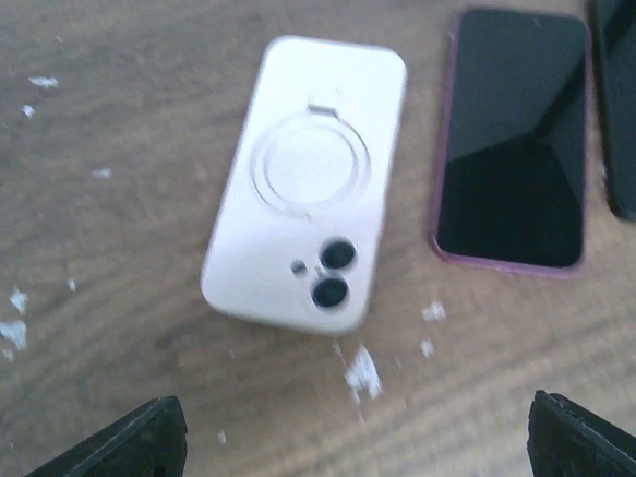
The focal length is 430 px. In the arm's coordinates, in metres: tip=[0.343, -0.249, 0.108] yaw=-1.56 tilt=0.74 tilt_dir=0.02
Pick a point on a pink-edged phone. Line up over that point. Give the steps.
Pink-edged phone: at (510, 174)
Going straight down, the gripper lands at: (357, 410)
Gap right in the picture ≈ 0.075 m
Gap up in the picture ≈ 0.109 m
Picture right, in the arm's axes = (cos(yaw), sin(yaw)) = (cos(-1.56), sin(-1.56)) = (0.011, -1.000)
Picture up, in the arm's axes = (-sin(yaw), cos(yaw)) = (1.000, 0.011)
Move = gap right * picture right + gap up * picture up = 0.075 * (0.011, -1.000) + 0.109 * (1.000, 0.011) = (0.110, -0.074) m
Goal = tip + move = (0.343, -0.249) + (0.110, -0.074) = (0.453, -0.323) m
Length of the move = sqrt(0.110^2 + (-0.074)^2) = 0.133 m
Already lined up (within 0.02 m)? 0.133 >= 0.02, so no
